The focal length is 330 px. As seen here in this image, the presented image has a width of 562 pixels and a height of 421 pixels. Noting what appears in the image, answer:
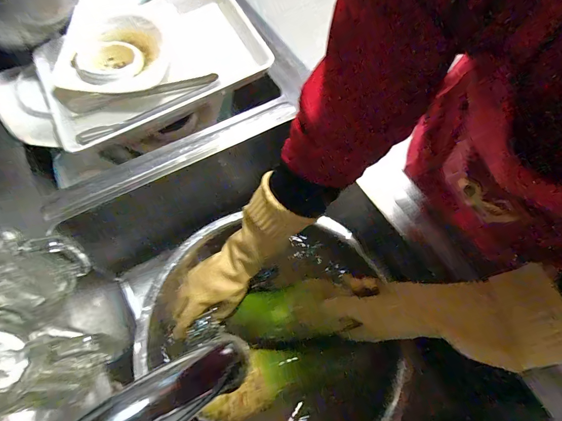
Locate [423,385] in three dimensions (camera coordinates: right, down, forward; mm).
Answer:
(190, 233, 442)

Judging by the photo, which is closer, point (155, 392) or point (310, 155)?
point (310, 155)

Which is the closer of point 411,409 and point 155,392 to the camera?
point 411,409

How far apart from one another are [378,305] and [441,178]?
0.706 ft

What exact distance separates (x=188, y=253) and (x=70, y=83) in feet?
1.051

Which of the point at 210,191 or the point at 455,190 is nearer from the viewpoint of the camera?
the point at 455,190

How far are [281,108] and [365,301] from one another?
325mm

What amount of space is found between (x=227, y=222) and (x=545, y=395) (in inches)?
18.37

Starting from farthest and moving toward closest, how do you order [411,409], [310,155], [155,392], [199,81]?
[199,81] → [155,392] → [411,409] → [310,155]

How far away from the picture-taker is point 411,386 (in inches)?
17.56

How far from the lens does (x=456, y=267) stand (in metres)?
0.459

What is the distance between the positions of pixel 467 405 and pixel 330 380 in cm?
17.2

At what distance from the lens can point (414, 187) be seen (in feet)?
1.644

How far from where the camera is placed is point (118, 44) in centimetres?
54.6

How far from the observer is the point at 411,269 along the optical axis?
0.491 metres

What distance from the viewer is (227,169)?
53.9 centimetres

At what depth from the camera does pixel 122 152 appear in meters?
0.568

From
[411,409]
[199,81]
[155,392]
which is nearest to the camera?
[411,409]

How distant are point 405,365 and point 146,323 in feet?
1.224

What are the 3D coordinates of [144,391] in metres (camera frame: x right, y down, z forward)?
(-0.195, 0.258, 0.463)

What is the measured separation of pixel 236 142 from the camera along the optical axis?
0.507m

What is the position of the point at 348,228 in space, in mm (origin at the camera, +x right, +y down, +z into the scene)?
(111, 31, 544)

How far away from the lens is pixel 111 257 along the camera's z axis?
54.8 centimetres
